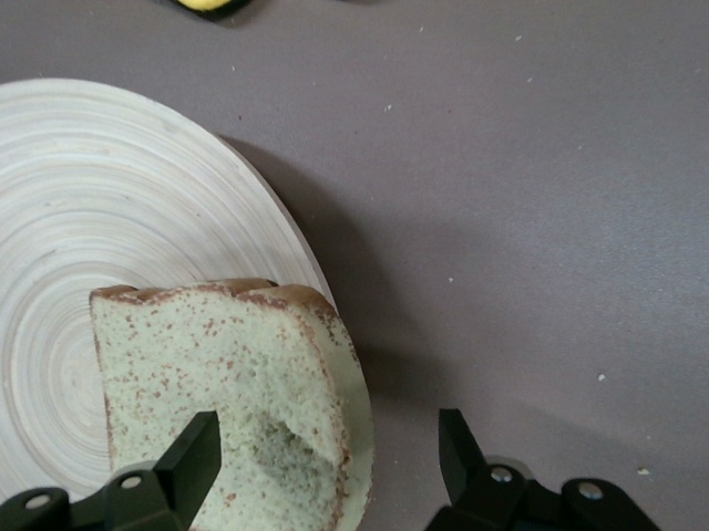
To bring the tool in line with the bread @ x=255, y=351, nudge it left.
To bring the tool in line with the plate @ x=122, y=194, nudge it left.
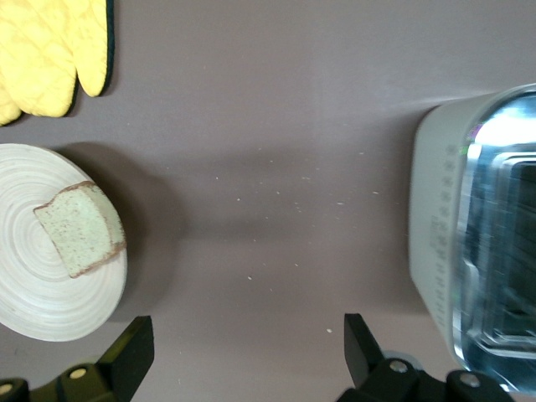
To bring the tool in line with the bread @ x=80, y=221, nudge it left.
